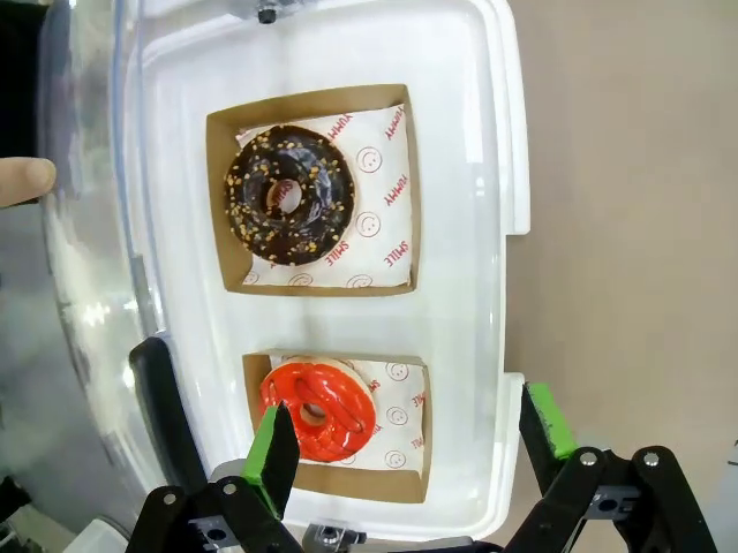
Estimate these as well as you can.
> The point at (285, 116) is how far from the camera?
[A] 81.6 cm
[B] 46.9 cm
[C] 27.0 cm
[C]
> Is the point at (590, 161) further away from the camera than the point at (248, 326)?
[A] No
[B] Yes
[A]
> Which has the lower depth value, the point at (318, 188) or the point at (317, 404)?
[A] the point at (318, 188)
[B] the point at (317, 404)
[A]
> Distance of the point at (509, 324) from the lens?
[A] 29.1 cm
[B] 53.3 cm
[A]
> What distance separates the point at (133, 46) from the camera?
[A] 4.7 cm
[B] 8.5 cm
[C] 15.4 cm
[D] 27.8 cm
[D]
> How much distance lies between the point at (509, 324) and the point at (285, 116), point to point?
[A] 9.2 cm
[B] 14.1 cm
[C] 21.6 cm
[C]
